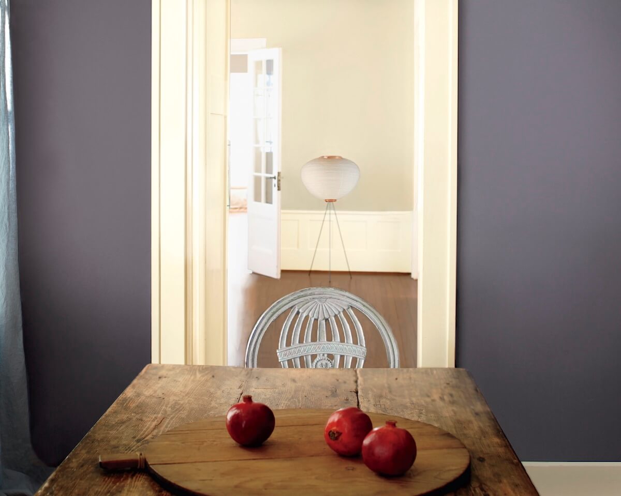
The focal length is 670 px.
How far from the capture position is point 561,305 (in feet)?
9.11

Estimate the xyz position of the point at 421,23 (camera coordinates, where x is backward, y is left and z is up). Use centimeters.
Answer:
(-273, -45, 92)

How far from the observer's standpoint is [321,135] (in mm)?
7410

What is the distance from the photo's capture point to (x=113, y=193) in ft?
9.35

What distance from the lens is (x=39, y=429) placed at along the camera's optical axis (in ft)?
9.71

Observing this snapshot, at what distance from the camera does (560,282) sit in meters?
2.77

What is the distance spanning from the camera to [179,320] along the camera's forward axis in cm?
286

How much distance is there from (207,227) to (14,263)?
83 cm

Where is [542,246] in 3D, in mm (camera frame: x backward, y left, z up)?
(-2754, -957, 7)

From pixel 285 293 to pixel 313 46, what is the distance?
2.84 metres

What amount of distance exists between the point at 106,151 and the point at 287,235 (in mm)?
4794

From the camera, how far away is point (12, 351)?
275 cm

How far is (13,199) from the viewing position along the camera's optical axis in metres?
2.74

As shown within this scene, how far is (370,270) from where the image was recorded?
7551 mm

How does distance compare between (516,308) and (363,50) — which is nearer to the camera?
(516,308)

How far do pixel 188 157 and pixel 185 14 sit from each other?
0.59 m

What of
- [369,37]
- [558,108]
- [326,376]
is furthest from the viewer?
[369,37]

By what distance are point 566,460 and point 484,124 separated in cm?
146

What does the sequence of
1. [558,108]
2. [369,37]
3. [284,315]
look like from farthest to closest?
[369,37]
[284,315]
[558,108]

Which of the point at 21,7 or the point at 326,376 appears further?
the point at 21,7

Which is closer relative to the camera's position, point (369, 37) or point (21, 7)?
point (21, 7)

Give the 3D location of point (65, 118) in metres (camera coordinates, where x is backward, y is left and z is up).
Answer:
(-2.83, 1.04, 0.55)

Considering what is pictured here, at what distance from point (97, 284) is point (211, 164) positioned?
750 millimetres
